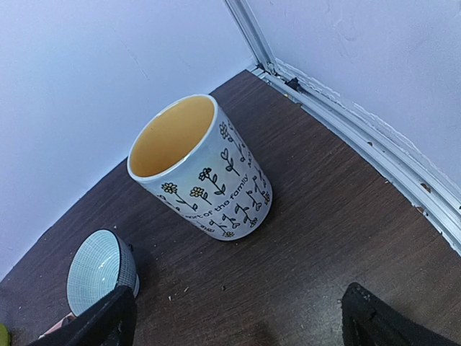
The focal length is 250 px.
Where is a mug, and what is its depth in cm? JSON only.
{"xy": [189, 158], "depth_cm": 15.4}
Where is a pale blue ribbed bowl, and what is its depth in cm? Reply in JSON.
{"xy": [103, 266], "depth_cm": 26.6}
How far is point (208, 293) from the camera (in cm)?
21.8
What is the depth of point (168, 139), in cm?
21.8
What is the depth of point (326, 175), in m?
0.234
